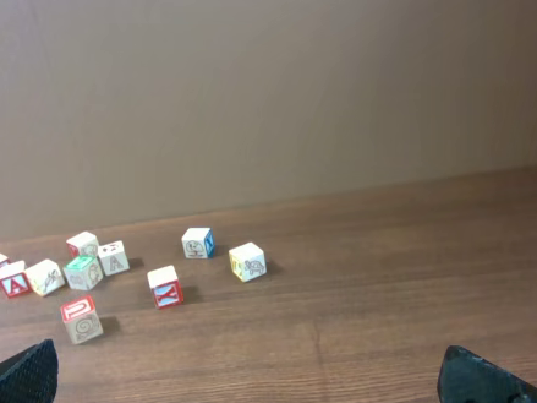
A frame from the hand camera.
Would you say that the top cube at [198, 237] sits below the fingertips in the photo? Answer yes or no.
No.
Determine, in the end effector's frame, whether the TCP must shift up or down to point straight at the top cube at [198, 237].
It's down in the gripper's frame.
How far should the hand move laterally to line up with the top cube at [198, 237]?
Approximately 6.5 centimeters to the left.
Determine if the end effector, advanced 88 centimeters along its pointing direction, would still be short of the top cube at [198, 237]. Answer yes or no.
no
